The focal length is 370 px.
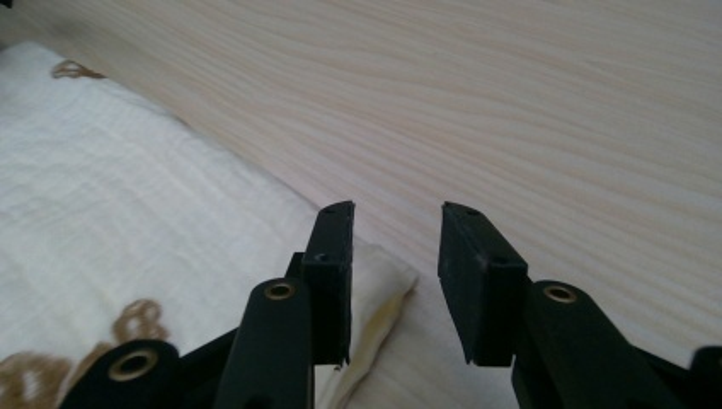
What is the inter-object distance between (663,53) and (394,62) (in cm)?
15.4

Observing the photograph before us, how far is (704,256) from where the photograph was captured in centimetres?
14.2

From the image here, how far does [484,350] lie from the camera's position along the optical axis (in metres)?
0.076

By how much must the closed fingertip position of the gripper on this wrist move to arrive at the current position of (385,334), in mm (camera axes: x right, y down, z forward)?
(0, 39, 22)

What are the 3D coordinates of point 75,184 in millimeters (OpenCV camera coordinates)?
(-142, -10, 183)

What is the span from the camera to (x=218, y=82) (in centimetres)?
22.1

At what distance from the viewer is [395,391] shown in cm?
12.4

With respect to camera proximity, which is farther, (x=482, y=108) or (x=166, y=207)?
(x=482, y=108)

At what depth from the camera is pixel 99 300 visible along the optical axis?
14.8 cm

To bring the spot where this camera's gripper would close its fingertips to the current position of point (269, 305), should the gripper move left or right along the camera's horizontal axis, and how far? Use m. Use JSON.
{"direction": "left", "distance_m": 0.025}

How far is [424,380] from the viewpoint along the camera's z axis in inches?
4.92

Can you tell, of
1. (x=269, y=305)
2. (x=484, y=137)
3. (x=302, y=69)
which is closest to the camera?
(x=269, y=305)

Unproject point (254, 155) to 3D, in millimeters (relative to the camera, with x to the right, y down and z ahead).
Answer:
(-53, -25, 186)

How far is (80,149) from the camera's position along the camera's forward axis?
0.197 metres

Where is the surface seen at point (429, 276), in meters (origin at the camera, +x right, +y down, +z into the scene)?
(0.028, 0.028, 0.145)

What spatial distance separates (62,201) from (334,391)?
0.523 ft

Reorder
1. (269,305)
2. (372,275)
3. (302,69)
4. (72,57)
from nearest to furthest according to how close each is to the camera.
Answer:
1. (269,305)
2. (372,275)
3. (302,69)
4. (72,57)

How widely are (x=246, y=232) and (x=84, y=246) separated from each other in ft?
0.240

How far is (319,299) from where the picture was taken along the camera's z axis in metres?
0.073

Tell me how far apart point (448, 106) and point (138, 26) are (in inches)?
9.02

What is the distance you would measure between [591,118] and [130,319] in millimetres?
230

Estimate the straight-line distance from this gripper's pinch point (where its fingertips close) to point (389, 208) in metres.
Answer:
0.052

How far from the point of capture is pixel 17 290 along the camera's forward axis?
153 millimetres

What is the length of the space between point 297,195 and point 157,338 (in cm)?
7.9

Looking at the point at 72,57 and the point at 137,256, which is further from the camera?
the point at 72,57

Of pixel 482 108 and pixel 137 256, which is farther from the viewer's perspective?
pixel 482 108

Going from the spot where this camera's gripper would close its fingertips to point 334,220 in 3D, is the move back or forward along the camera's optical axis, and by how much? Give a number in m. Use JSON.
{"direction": "back", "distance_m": 0.022}
